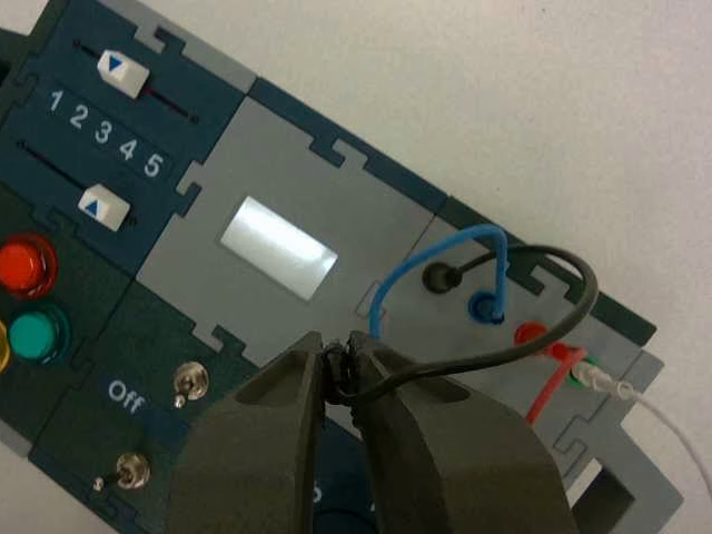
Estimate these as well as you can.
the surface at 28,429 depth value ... 8.6 inches.
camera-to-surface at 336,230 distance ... 8.2 inches.
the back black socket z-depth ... 7.9 inches.
